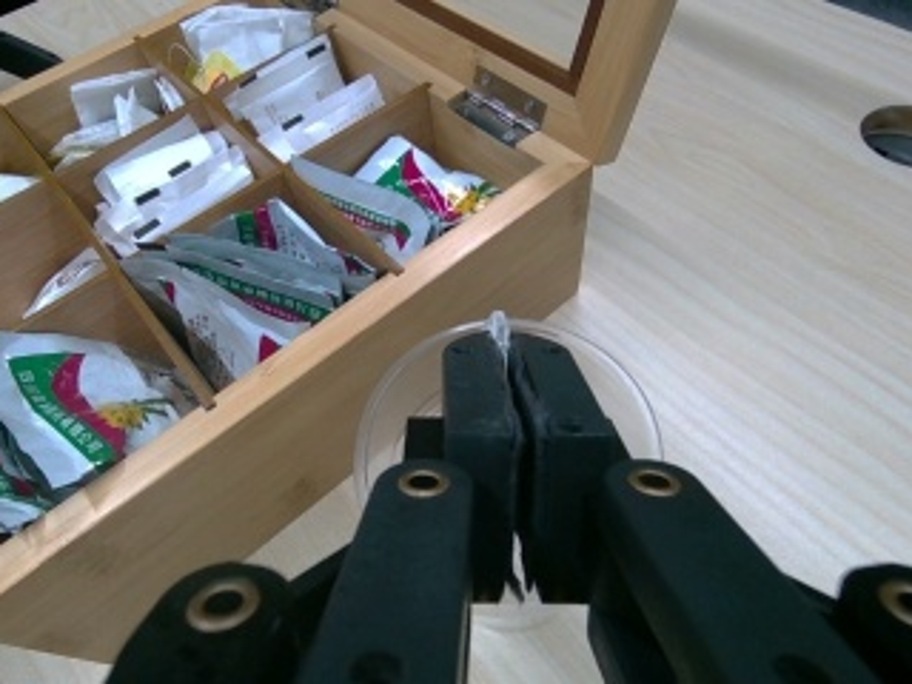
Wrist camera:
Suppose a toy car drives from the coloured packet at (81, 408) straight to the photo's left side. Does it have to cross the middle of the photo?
no
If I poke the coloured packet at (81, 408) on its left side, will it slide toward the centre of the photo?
yes
